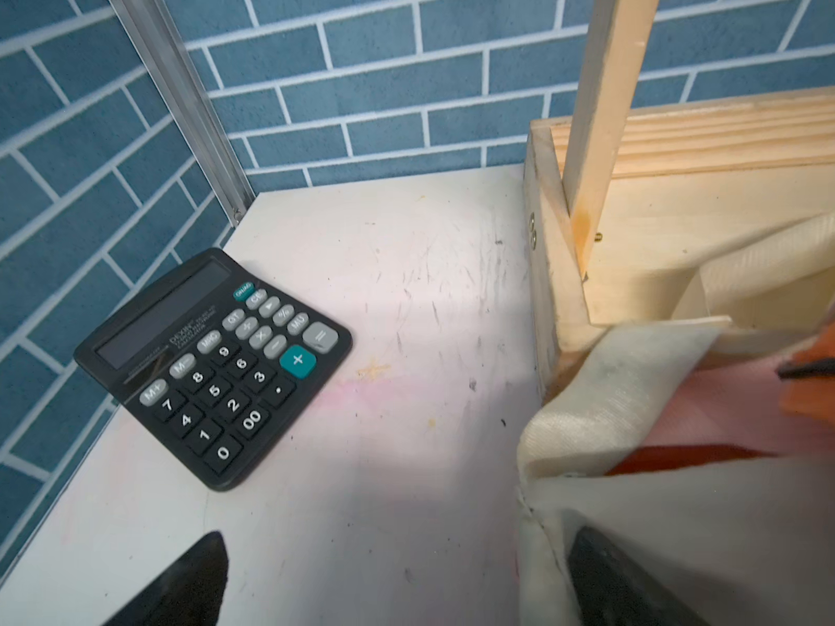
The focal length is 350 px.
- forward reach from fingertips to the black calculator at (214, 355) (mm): 133
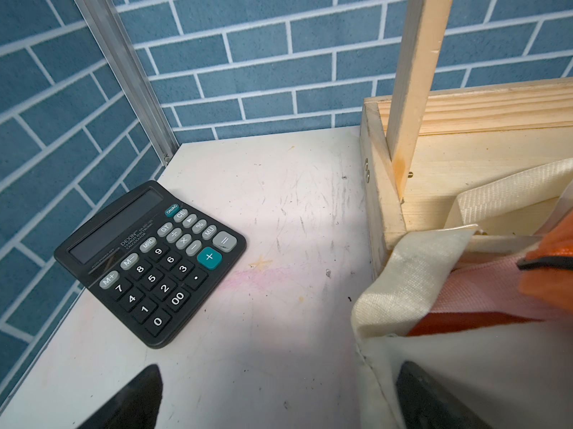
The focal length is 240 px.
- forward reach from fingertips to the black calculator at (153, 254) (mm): 129
